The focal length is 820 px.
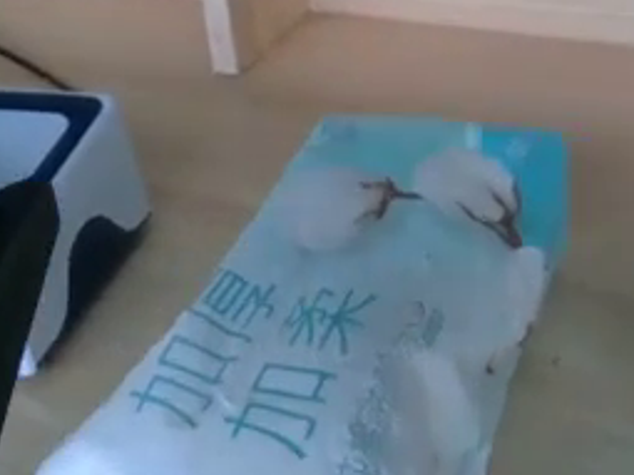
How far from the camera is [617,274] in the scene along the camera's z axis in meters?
0.341

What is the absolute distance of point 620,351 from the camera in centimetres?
30.7

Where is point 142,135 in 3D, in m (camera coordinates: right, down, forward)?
(-0.100, -0.058, 0.472)

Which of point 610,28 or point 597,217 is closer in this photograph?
point 597,217

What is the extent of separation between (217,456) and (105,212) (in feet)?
0.590

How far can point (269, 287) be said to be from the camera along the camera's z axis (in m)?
0.242

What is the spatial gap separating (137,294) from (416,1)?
1.003 ft

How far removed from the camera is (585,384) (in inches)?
11.70

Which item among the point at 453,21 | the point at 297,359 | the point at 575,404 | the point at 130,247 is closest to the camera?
the point at 297,359

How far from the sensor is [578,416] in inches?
11.24

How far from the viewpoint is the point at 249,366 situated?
0.218 m

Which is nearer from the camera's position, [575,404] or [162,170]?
[575,404]

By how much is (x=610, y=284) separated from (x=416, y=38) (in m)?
0.260

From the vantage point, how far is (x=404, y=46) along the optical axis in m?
0.532

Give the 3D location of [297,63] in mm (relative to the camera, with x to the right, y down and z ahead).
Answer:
(-12, -111, 527)

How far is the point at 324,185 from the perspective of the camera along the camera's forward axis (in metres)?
0.283

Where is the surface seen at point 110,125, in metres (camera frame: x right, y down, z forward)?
(-0.088, -0.047, 0.350)

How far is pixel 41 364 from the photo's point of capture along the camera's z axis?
0.327 metres

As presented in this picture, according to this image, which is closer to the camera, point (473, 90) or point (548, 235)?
point (548, 235)

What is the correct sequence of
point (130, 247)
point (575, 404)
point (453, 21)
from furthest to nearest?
point (453, 21) → point (130, 247) → point (575, 404)

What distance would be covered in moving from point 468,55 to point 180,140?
0.190 m

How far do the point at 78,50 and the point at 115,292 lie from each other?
0.903 ft
